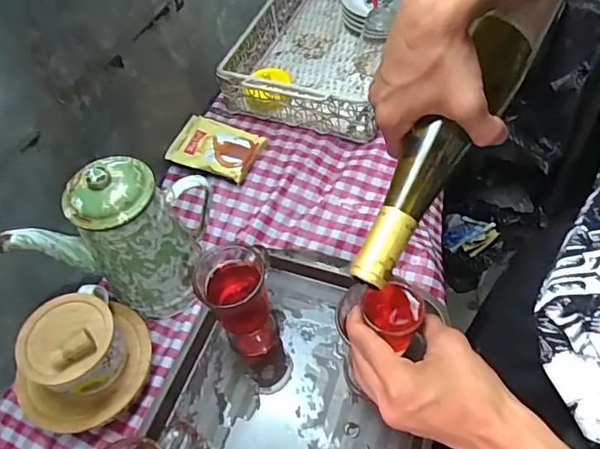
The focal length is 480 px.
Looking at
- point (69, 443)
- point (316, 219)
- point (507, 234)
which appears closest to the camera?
point (69, 443)

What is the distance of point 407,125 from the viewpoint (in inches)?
14.13

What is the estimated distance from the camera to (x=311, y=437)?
20.64 inches

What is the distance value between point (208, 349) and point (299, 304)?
12.7 centimetres

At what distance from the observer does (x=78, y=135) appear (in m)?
0.56

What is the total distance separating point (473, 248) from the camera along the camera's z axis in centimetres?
120.8

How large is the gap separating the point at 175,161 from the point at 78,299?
0.26 meters

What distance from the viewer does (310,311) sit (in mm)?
613

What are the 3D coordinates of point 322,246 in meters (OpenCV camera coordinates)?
(0.031, 0.030, 0.645)

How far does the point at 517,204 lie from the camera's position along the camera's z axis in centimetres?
136.4

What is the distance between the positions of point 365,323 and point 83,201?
306mm

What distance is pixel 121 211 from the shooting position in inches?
18.81

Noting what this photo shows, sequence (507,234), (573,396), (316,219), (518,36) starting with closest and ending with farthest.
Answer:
(573,396) < (518,36) < (316,219) < (507,234)

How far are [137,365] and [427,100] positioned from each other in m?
0.43

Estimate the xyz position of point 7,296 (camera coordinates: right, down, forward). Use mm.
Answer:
(-318, 78, 519)

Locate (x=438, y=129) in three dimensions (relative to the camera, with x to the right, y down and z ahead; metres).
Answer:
(0.105, -0.072, 0.362)

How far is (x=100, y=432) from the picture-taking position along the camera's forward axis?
21.23 inches

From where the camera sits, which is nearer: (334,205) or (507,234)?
(334,205)

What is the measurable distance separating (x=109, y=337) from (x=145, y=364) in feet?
0.23

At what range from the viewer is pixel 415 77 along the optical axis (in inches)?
13.13

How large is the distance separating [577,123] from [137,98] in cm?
87.5

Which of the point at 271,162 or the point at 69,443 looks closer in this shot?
the point at 69,443

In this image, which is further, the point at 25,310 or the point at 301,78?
the point at 301,78
